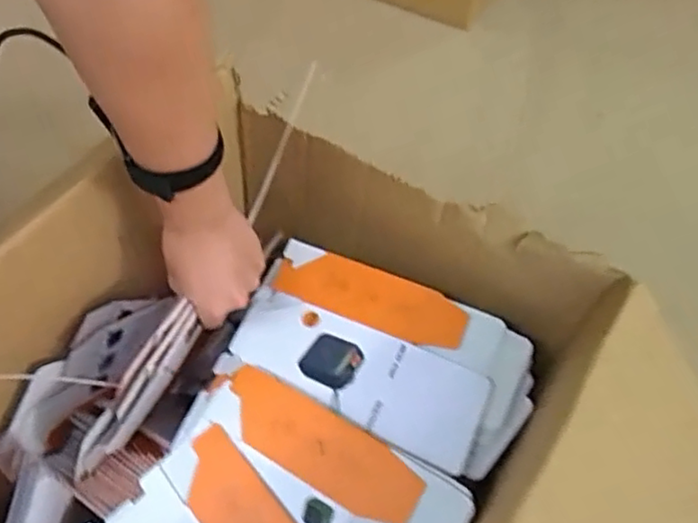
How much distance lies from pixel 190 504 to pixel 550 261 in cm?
36.4

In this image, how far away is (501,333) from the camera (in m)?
0.62

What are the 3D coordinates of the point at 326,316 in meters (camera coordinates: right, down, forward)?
(-0.022, 0.053, 0.616)

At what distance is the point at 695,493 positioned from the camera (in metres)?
0.86

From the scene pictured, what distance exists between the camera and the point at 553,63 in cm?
172.7

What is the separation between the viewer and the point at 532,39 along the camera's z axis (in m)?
1.73

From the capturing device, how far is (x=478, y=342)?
612 millimetres

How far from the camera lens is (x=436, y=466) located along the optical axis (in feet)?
1.76

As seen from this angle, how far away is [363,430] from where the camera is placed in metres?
0.55

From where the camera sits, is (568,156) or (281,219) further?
(568,156)

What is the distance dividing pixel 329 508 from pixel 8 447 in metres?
0.30

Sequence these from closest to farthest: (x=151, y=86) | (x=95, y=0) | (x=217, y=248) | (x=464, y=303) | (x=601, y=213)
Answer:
1. (x=95, y=0)
2. (x=151, y=86)
3. (x=217, y=248)
4. (x=464, y=303)
5. (x=601, y=213)

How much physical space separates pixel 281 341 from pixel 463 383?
0.17 m

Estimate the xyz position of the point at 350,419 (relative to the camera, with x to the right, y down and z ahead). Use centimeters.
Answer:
(0.1, 13.6, 56.3)

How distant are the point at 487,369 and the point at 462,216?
14.1cm

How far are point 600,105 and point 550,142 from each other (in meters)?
0.15

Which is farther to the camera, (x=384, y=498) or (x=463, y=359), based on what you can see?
(x=463, y=359)

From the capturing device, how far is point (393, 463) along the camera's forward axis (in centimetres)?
53.5

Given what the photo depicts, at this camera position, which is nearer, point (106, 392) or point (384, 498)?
point (384, 498)

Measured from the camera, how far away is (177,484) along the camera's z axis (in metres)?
0.54

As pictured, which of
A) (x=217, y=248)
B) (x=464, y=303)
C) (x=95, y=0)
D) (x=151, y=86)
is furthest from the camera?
(x=464, y=303)

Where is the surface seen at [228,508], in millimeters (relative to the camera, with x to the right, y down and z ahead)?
(-98, 201, 523)

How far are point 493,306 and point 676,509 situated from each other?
0.48m
